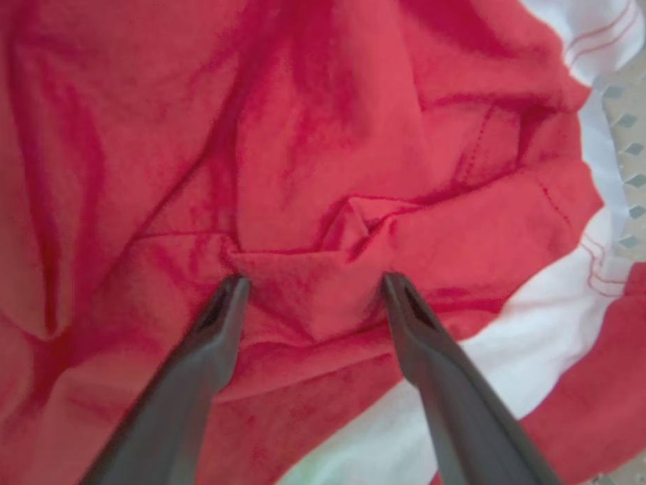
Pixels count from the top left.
So how far away from us is pixel 603,151 in this picture (cm)?
13.5 centimeters
how far between pixel 467,414 and pixel 169,380
(in cm)
5.9 centimeters
Guess how far pixel 467,414 is from the lens. (in cm)
6.3 centimeters
Can you tell how much farther the camera is from pixel 429,346 than from pixel 471,467 (cm)?
2.0 centimeters
In the actual world, pixel 478,396 is how far from pixel 448,390 (cm)?
0.6 centimeters
How far off is pixel 478,396 from whoever took this picture (cm)?
6.5 centimeters
Quick check: how far is pixel 429,346 from pixel 603,151 (cm)?
11.9 centimeters
What's the camera depth reading for pixel 448,390 (cm)?
6.9 centimeters
